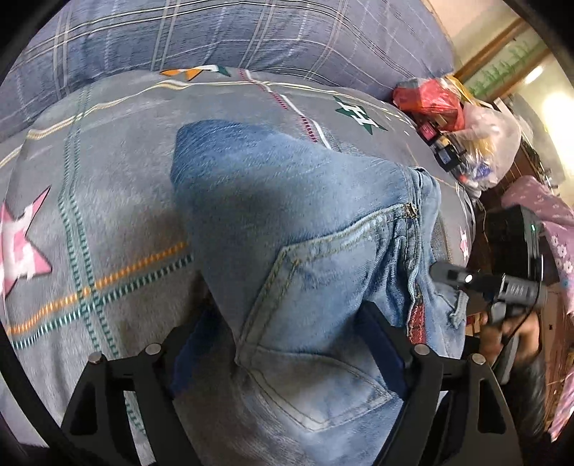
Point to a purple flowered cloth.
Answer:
(553, 229)

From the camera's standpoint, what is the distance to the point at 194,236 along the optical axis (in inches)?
3.50

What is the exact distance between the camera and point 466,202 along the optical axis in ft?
1.503

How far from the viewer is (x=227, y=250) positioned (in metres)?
0.085

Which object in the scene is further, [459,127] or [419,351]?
[459,127]

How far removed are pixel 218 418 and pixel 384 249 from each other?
0.423 ft

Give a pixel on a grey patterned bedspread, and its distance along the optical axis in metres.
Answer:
(108, 179), 0.111 metres

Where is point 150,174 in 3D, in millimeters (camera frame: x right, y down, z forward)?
(-94, -49, 126)

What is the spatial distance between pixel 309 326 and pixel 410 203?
94mm

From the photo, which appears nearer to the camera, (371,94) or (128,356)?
(128,356)

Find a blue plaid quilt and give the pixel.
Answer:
(215, 39)

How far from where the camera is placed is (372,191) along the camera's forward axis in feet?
0.343

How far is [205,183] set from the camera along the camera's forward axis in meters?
0.081

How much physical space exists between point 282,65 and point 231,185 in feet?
1.215

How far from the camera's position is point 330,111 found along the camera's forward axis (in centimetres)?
26.5

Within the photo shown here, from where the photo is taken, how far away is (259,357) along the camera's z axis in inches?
3.43

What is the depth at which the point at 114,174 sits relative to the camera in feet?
0.374

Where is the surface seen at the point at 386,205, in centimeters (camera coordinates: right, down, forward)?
(5.3, -2.1, 10.8)

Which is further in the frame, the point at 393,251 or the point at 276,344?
the point at 393,251

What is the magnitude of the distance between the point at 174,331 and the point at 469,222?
635mm
